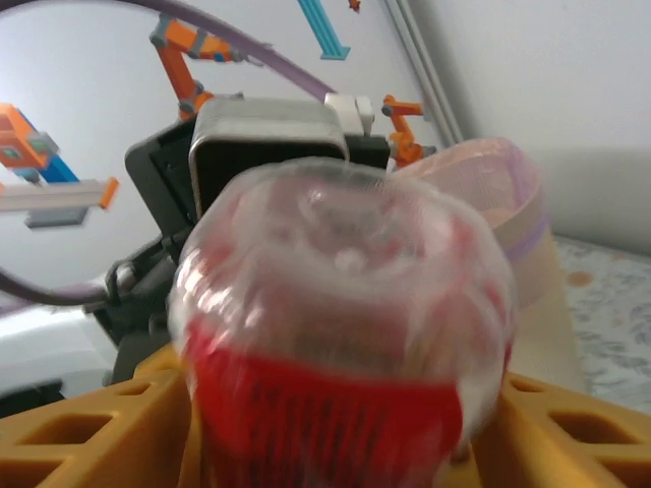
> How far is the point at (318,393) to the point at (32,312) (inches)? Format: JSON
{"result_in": 11.4}
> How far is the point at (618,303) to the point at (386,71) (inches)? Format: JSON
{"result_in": 21.8}
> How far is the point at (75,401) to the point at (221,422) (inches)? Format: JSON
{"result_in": 1.2}
